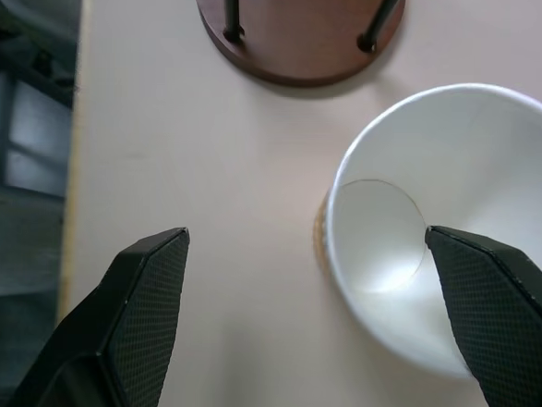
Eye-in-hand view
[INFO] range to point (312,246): 17 centimetres.
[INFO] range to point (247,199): 17 centimetres.
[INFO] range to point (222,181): 17 centimetres.
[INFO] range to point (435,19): 20 centimetres.
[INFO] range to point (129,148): 17 centimetres.
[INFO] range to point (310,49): 18 centimetres.
